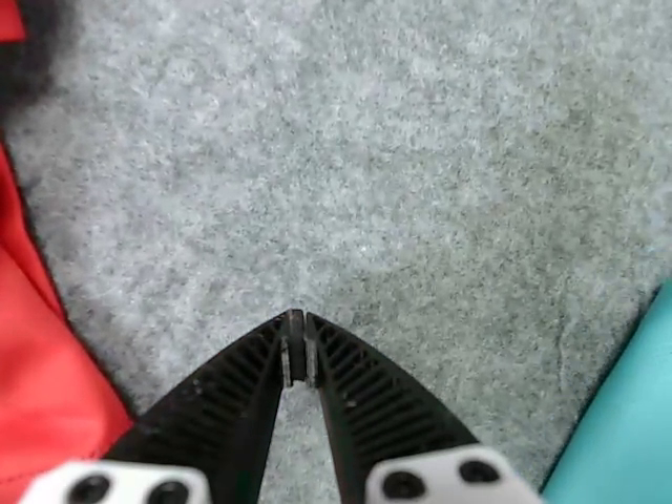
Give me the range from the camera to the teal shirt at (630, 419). 0.144 m.
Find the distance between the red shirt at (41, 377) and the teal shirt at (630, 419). 0.167 m.
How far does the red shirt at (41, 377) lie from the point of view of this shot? 0.121 m.
